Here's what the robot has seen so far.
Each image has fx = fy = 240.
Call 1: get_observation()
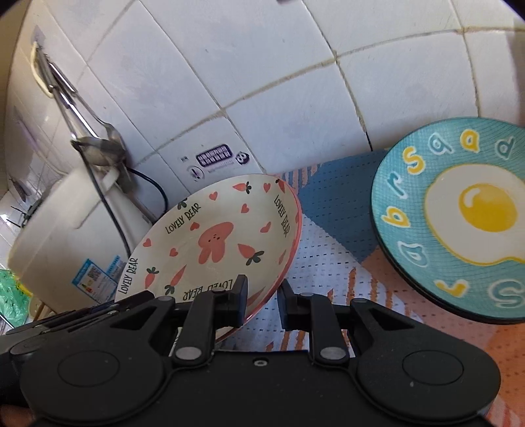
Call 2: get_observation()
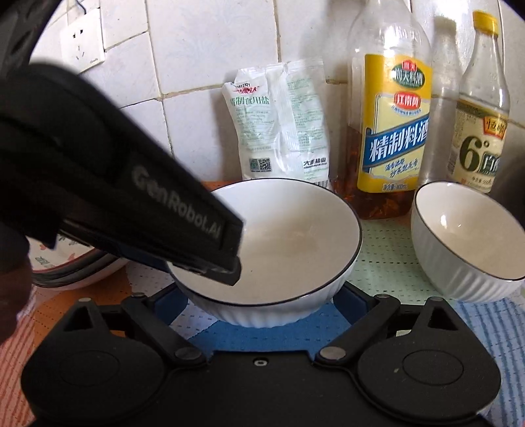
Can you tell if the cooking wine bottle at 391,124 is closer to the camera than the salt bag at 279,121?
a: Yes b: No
a
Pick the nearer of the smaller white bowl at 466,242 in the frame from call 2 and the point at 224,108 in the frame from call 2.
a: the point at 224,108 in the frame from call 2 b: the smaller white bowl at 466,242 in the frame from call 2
b
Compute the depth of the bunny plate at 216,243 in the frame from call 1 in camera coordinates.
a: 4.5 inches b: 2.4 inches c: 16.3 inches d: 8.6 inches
d
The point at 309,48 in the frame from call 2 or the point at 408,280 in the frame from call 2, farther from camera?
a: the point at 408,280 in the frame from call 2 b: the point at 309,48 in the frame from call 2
b
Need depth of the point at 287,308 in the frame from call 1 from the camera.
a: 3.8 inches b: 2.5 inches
a
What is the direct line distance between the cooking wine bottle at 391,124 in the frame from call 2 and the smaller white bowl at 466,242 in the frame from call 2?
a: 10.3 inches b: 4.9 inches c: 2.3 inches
b
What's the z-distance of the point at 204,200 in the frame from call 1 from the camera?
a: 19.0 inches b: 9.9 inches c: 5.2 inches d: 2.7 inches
b
